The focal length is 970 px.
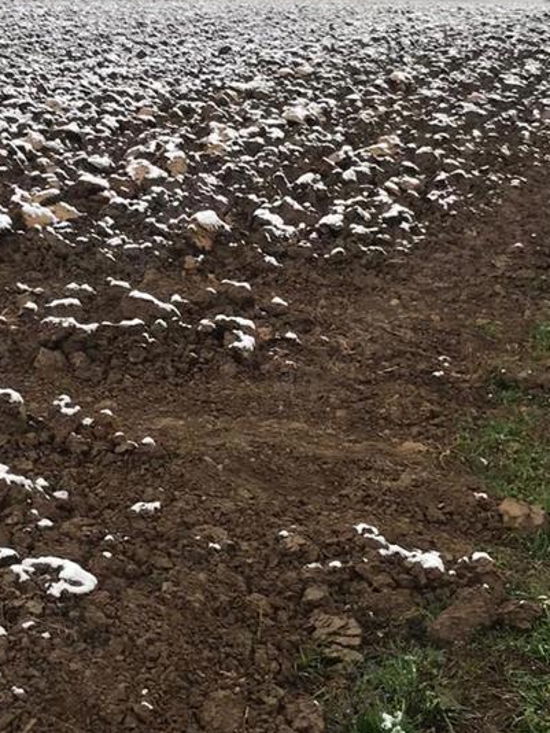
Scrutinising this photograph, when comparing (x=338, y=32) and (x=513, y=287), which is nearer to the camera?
(x=513, y=287)

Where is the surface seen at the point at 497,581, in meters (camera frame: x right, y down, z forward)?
(1.05, 1.03, 4.76)

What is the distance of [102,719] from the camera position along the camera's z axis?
3.78 meters

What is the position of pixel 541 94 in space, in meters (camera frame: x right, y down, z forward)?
(4.80, -4.98, 18.05)

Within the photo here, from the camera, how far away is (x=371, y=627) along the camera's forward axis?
4.43 m

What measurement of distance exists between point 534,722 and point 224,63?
685 inches

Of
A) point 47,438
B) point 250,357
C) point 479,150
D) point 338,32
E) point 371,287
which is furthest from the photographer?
point 338,32

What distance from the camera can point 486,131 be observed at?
1459 cm

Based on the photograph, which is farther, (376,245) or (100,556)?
(376,245)

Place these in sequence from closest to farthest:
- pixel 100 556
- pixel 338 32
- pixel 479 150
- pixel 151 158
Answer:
pixel 100 556 → pixel 151 158 → pixel 479 150 → pixel 338 32

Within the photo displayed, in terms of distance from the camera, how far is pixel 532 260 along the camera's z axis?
9.44 m

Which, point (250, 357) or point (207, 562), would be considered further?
point (250, 357)

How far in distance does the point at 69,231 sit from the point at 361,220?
3.06 metres

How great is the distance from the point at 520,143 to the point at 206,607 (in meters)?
11.3

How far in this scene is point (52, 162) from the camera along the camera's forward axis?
10849mm

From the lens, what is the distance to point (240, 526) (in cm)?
502

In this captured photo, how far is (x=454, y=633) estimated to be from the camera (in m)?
4.43

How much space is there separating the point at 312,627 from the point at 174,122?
33.7 ft

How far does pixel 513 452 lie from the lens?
604 cm

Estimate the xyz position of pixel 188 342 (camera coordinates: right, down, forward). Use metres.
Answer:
(-0.64, -0.18, 7.06)

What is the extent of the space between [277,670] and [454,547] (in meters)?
1.33

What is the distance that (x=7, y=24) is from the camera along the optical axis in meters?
28.5

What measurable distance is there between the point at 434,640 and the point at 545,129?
12370mm
